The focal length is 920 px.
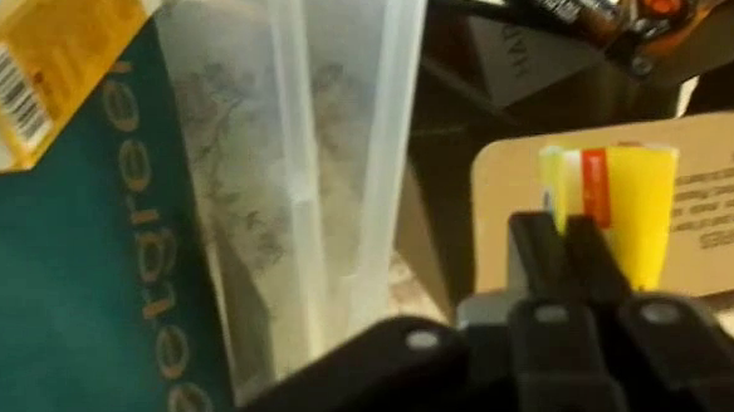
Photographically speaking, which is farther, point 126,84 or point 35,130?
point 126,84

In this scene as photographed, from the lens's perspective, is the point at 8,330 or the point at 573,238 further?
the point at 8,330

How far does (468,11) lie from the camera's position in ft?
1.80

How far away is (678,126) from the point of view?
428 mm

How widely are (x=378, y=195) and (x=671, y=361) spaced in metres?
0.23

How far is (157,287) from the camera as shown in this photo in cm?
47.9

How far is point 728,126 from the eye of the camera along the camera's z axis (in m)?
0.43

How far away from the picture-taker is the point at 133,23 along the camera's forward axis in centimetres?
42.2

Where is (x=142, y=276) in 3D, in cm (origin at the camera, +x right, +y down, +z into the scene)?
(-11.2, 3.5, 46.9)

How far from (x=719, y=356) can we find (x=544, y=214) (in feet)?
0.17

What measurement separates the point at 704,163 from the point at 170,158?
0.910ft

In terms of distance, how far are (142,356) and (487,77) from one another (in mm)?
282

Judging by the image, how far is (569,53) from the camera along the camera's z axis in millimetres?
594

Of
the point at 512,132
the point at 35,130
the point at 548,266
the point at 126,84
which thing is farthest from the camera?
the point at 512,132

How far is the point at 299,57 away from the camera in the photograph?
31.7cm

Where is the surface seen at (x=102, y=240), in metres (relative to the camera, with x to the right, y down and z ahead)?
(-0.124, 0.016, 0.439)

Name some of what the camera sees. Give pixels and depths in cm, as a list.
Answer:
- yellow box (645, 212): 16.3 cm

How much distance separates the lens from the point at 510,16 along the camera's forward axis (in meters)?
0.55
